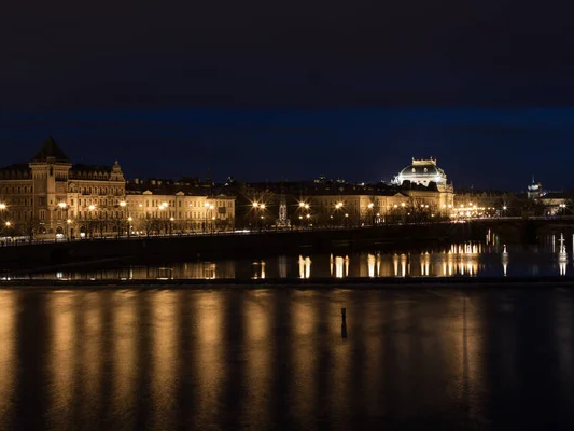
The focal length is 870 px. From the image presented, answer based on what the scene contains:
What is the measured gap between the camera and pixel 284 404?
18328 mm

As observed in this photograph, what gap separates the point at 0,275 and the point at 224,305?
1199 inches

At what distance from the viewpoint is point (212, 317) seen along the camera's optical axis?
2989 centimetres

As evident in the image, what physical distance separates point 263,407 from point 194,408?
143 centimetres

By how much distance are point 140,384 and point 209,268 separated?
48470 mm

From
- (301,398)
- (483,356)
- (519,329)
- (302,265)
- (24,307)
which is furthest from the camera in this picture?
(302,265)

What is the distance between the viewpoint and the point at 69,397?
62.5 ft

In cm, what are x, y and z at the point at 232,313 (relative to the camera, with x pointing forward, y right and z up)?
(3086, -196, -347)

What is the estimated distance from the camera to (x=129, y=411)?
1786 cm

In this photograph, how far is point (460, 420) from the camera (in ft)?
56.5

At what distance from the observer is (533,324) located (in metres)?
28.3

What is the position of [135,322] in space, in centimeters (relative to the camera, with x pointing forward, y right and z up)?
(2880, -505, -356)

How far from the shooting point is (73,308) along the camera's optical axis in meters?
32.5

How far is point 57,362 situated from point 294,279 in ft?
61.9

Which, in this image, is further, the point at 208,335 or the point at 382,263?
the point at 382,263

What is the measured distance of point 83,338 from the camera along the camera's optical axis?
1020 inches

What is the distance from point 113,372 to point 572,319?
1609 cm

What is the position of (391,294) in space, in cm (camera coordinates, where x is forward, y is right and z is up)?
(3599, 433, -328)

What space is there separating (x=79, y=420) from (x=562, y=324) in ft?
56.0

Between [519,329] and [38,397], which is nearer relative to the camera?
[38,397]

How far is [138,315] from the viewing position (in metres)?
30.5

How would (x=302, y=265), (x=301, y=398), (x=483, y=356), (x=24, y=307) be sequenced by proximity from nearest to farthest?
(x=301, y=398) < (x=483, y=356) < (x=24, y=307) < (x=302, y=265)

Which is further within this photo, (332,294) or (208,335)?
(332,294)
